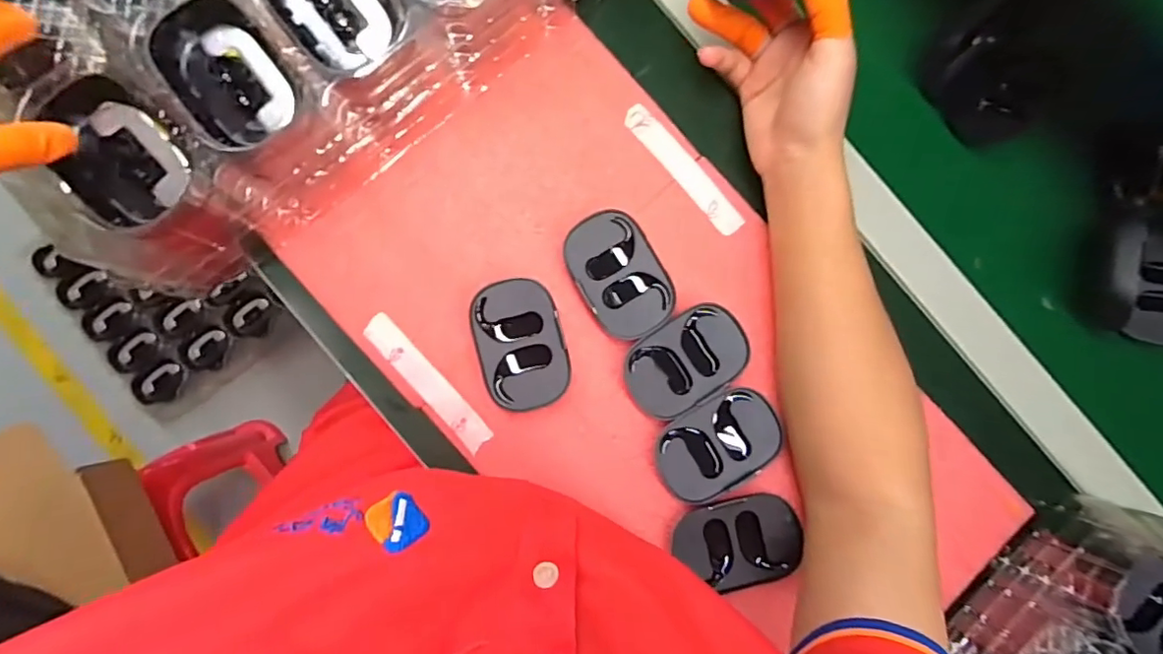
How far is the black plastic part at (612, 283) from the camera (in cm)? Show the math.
Opposite edges: (587, 218), (652, 332)
Physical size ≈ 9.3 cm
Apparent size = √((652 - 587)² + (332 - 218)²) = 131 px
Focal length ≈ 570 px
Depth = focal length · physical size / apparent size = 570 · 9.3 / 131 = 40.5 cm
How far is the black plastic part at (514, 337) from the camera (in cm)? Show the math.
Opposite edges: (503, 281), (538, 409)
Physical size ≈ 9.1 cm
Apparent size = √((538 - 503)² + (409 - 281)²) = 133 px
Depth = focal length · physical size / apparent size = 570 · 9.1 / 133 = 39.0 cm
